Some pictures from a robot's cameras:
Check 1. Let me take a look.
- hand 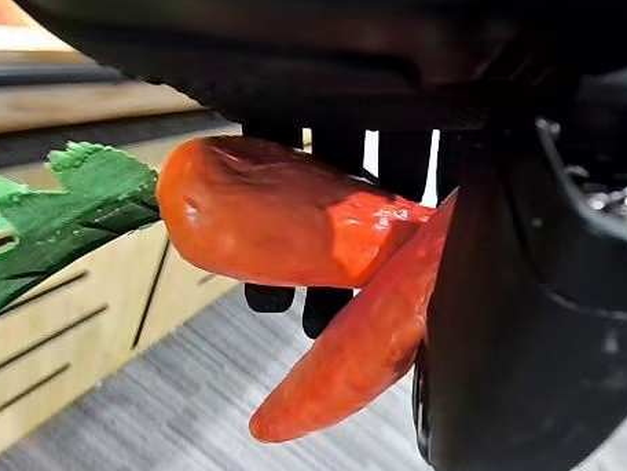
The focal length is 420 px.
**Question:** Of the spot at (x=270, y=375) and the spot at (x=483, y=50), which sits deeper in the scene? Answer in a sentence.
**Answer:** Out of the spot at (x=270, y=375) and the spot at (x=483, y=50), the one further from the camera is the spot at (x=270, y=375).

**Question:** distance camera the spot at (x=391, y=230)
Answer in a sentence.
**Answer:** Seen from the camera, the spot at (x=391, y=230) lies at a depth of 10.5 centimeters.

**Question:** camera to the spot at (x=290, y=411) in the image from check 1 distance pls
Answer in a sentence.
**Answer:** The distance from the camera to the spot at (x=290, y=411) in the image from check 1 is 11.8 centimeters.

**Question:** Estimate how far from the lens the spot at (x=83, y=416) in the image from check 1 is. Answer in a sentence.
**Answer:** The camera is separated from the spot at (x=83, y=416) in the image from check 1 by 79.5 centimeters.

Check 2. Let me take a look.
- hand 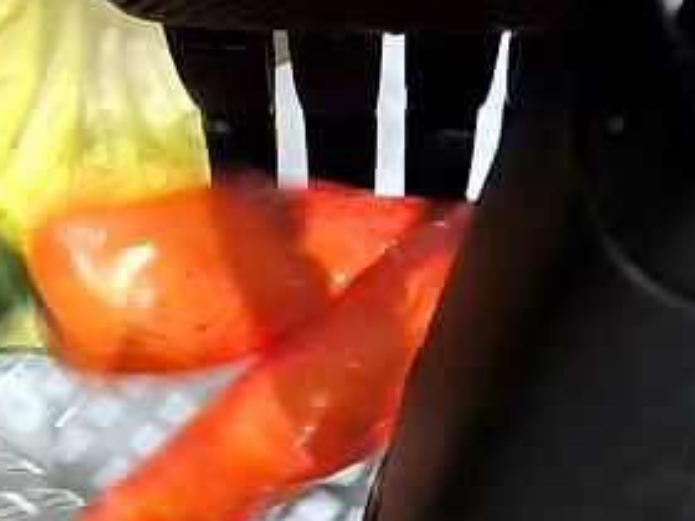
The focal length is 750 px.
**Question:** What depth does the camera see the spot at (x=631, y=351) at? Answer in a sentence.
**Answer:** The spot at (x=631, y=351) is at a depth of 5.6 centimeters.

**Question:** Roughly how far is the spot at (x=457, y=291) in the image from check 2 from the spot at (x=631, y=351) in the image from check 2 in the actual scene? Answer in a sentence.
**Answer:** From the spot at (x=457, y=291) in the image from check 2 to the spot at (x=631, y=351) in the image from check 2 it is 2.6 centimeters.

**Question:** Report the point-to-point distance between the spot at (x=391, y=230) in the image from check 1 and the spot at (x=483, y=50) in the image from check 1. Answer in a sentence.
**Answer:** The direct distance between the spot at (x=391, y=230) in the image from check 1 and the spot at (x=483, y=50) in the image from check 1 works out to 6.0 centimeters.

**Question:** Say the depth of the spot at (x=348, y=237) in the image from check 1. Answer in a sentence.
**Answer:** The distance from the camera to the spot at (x=348, y=237) in the image from check 1 comes out to 10.4 centimeters.

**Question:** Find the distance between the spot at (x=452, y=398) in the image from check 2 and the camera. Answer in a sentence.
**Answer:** Seen from the camera, the spot at (x=452, y=398) in the image from check 2 lies at a depth of 7.6 centimeters.

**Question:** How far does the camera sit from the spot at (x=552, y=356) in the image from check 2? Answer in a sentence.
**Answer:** The spot at (x=552, y=356) in the image from check 2 lies at roughly 6.2 centimeters from the camera.

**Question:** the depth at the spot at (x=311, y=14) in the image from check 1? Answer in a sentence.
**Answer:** The depth of the spot at (x=311, y=14) in the image from check 1 is 4.8 centimeters.

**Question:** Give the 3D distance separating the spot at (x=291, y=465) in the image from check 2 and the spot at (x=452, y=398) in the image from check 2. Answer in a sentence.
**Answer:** In the real scene, the spot at (x=291, y=465) in the image from check 2 and the spot at (x=452, y=398) in the image from check 2 are separated by 6.3 centimeters, point to point.

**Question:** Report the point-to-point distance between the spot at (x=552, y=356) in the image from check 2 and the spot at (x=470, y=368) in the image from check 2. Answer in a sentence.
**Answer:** The distance separating the spot at (x=552, y=356) in the image from check 2 and the spot at (x=470, y=368) in the image from check 2 is roughly 1.3 centimeters.

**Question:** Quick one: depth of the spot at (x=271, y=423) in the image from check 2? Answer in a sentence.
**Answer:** The distance between the lens and the spot at (x=271, y=423) in the image from check 2 is 13.2 centimeters.

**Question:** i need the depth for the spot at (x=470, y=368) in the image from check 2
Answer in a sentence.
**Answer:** Looking through the camera, the spot at (x=470, y=368) in the image from check 2 is about 7.3 centimeters away.

